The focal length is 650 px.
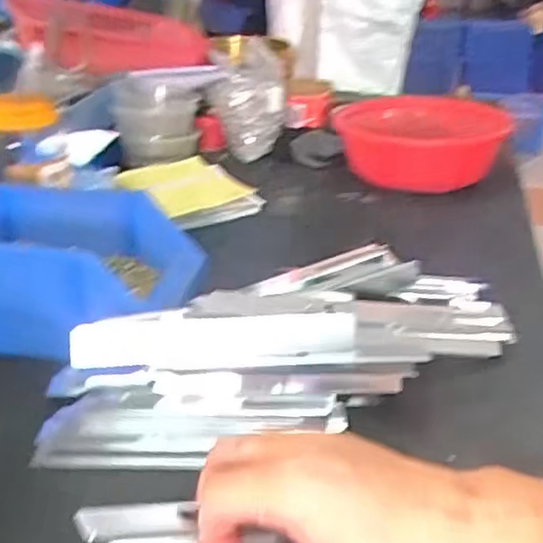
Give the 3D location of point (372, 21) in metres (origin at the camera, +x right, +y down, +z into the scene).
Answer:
(0.228, -0.562, 1.465)

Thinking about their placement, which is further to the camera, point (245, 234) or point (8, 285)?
point (245, 234)

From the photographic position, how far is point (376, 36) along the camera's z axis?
150.4 centimetres

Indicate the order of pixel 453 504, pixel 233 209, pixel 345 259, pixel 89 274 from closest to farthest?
pixel 453 504 → pixel 89 274 → pixel 345 259 → pixel 233 209

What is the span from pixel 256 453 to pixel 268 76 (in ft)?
2.939

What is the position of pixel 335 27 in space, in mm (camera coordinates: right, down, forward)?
(145, -551, 1470)

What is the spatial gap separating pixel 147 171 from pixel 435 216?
1.400 ft

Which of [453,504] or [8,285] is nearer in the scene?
[453,504]

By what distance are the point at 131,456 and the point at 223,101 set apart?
71.7cm

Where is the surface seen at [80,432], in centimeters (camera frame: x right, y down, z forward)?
(-14.2, 11.9, 48.3)

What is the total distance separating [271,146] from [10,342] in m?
0.629

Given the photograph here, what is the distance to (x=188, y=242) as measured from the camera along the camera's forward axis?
0.650 meters

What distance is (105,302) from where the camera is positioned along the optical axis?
0.549 meters

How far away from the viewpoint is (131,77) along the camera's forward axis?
39.16 inches

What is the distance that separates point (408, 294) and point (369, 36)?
3.414 ft

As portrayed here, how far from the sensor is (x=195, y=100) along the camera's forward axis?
1000 millimetres

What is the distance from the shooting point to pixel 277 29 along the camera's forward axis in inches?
56.88

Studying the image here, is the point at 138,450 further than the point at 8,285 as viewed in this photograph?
No

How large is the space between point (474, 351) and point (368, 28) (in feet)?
3.639

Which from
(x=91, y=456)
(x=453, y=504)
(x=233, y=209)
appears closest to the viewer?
(x=453, y=504)

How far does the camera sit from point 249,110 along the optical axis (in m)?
1.062

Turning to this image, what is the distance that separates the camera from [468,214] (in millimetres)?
958

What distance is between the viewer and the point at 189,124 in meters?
1.006
